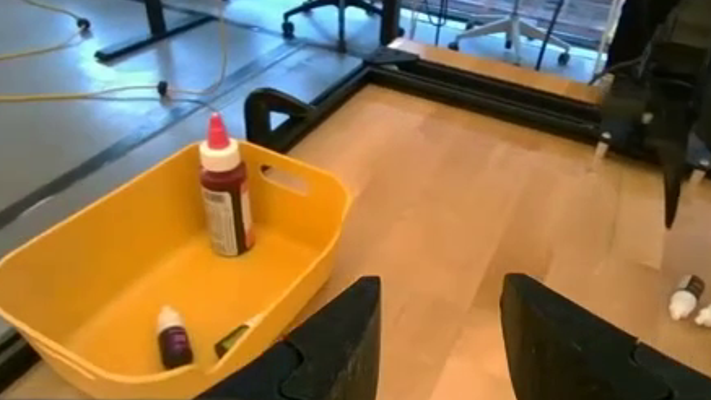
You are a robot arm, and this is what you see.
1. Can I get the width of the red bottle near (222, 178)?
Something like 3.2 cm.
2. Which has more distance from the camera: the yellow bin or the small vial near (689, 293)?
My answer is the small vial.
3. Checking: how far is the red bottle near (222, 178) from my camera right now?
Around 38.8 cm.
